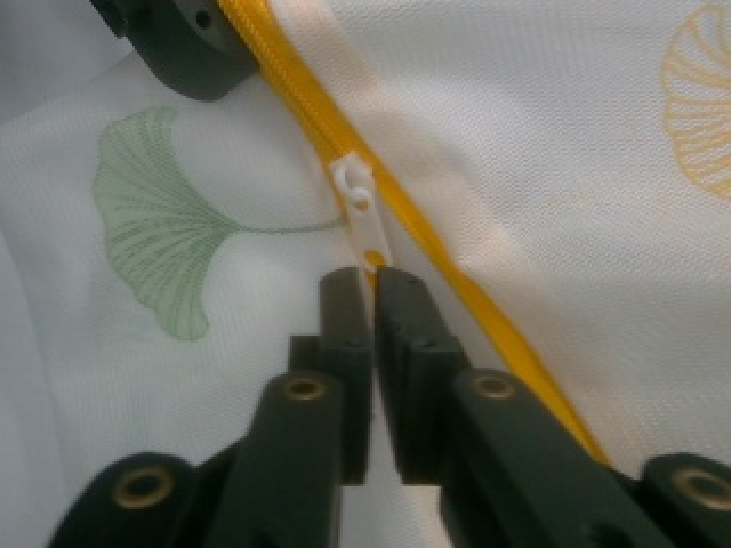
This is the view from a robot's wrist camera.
distance from camera to the spot at pixel <21, 97> = 16.8 cm
the spot at pixel <172, 441> distance from lens = 10.8 cm
spatial distance the spot at pixel <350, 85> to the spot at pixel <430, 167> = 2.6 cm
distance between the spot at pixel <174, 519> and the spot at pixel <455, 371> = 4.3 cm
farther from camera (the spot at pixel <174, 519> vs the spot at pixel <430, 167>) = the spot at pixel <430, 167>
